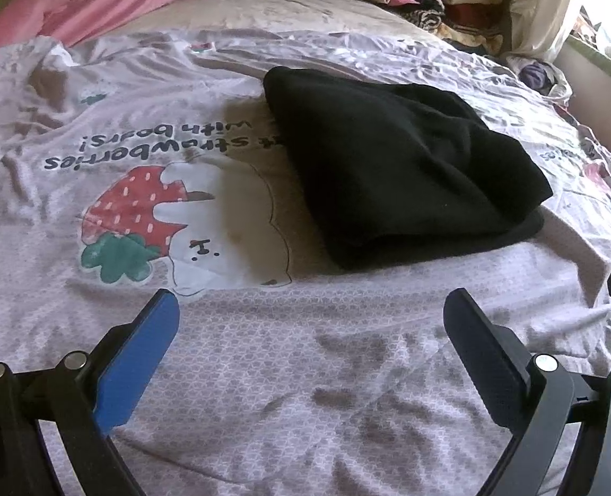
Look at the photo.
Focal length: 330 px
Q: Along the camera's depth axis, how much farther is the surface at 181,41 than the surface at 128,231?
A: The depth of the surface at 181,41 exceeds that of the surface at 128,231 by 31.7 cm.
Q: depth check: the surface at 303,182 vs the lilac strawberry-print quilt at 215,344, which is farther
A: Of the pair the surface at 303,182 and the lilac strawberry-print quilt at 215,344, the one farther out is the surface at 303,182.
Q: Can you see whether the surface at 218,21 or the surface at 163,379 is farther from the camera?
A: Ranking the surface at 218,21 and the surface at 163,379 by depth, the farther comes out as the surface at 218,21.
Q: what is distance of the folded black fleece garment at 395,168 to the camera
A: The camera sees the folded black fleece garment at 395,168 at a depth of 19.8 cm.
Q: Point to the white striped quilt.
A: I'd need a view that shows the white striped quilt, and this one doesn't.
